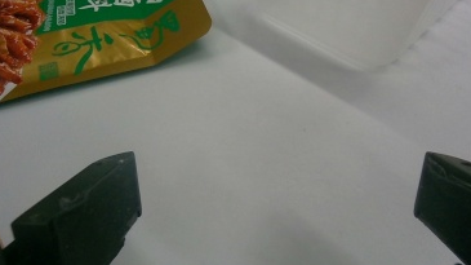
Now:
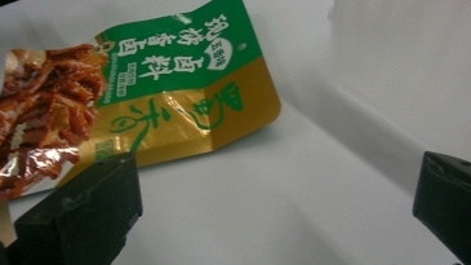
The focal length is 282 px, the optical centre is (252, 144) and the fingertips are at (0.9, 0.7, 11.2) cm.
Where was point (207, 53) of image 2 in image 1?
out of view
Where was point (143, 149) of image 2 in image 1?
[88, 68]
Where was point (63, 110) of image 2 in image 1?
[0, 38]
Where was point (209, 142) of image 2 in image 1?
[151, 58]
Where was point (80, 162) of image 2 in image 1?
[24, 82]
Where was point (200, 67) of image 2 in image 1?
[139, 2]
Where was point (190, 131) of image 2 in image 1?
[132, 52]
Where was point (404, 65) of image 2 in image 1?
out of view
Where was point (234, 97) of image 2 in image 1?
[171, 22]
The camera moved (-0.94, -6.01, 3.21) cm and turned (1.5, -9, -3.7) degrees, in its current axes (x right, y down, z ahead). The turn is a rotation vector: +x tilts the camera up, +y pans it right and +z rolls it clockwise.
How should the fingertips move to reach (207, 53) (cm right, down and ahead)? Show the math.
Same point in image 1: out of view, so can't triangulate
Depth ≈ 23.4 cm
Right of the camera = (x - centre x) * depth / focal length = (207 - 252) * 23.4 / 282 = -3.7 cm
Down from the camera = (y - centre y) * depth / focal length = (53 - 144) * 23.4 / 282 = -7.6 cm
From the fingertips = (right, down, depth) - fingertips = (-3.7, -7.6, 23.4) - (0.9, 0.7, 11.2) = (-4.6, -8.3, 12.2) cm
Is that point where the fingertips would close? no
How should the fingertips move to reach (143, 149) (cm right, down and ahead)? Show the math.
Same point in image 1: (88, 68)
Lens distortion: small
Without the rotation = (88, 68) rotated by (-1.5, 9, 3.7) degrees = (148, 73)
Parallax in y = 73 - 149 = -76 px
Pixels from centre = 73 - 144 = -71 px
Depth = (focal length * move down - pixels from centre * move ahead) / parallax = (282 * (-6.01) - (-71) * 3.21) / (-76) = (-1694.82 - (-227.91)) / (-76) = -1466.91 / (-76) = 19.3 cm
Right of the camera = (x - centre x) * depth / focal length = (143 - 252) * 19.3 / 282 = -7.5 cm
Down from the camera = (y - centre y) * depth / focal length = (149 - 144) * 19.3 / 282 = 0.3 cm
From the fingertips = (right, down, depth) - fingertips = (-7.5, 0.3, 19.3) - (0.9, 0.7, 11.2) = (-8.4, -0.4, 8.1) cm
Is that point where the fingertips would close? no
